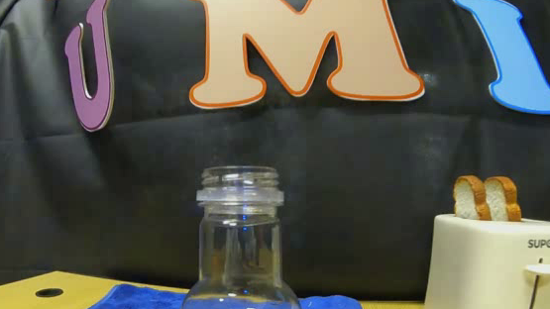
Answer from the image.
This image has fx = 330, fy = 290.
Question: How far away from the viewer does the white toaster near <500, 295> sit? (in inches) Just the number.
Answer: 7.7

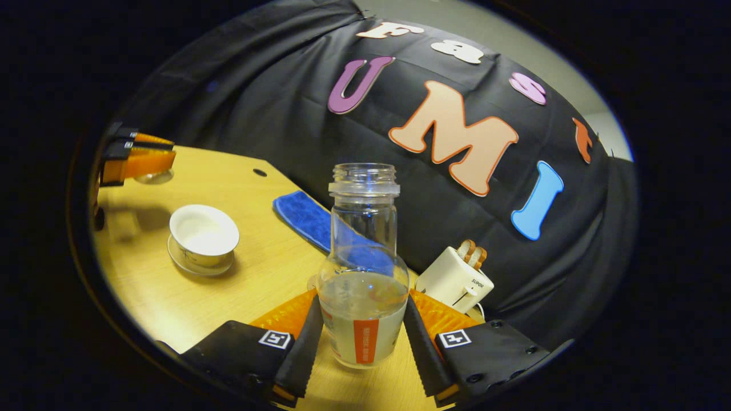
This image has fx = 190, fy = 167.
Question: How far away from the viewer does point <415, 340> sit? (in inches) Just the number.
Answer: 2.9

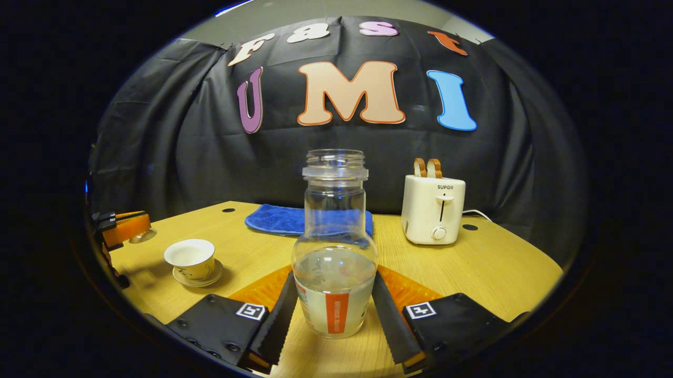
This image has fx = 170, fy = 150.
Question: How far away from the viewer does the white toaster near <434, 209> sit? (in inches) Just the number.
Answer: 11.7

